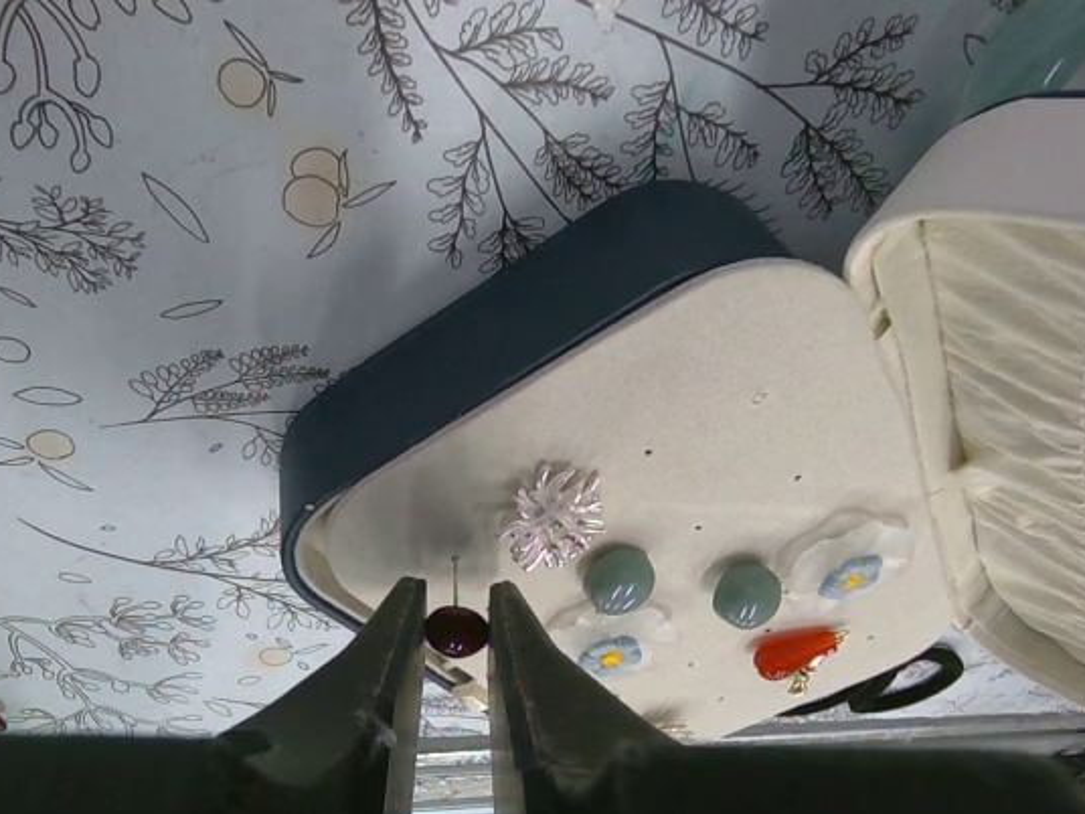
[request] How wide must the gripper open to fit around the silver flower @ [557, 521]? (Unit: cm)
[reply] About 2.2cm.
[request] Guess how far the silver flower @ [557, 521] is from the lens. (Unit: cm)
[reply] About 14.4cm.
